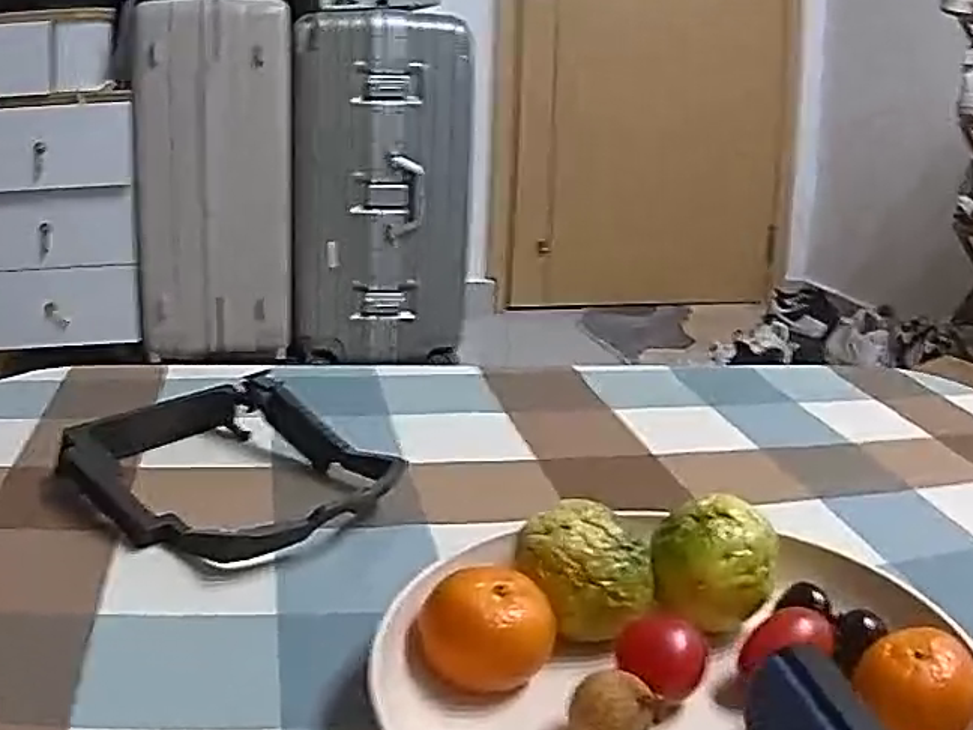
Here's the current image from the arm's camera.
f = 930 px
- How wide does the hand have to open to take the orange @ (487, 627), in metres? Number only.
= 0.040
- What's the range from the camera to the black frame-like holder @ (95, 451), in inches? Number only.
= 15.6
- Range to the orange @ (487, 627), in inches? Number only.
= 10.3
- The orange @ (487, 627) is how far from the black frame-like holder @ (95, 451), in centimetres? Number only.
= 20.7
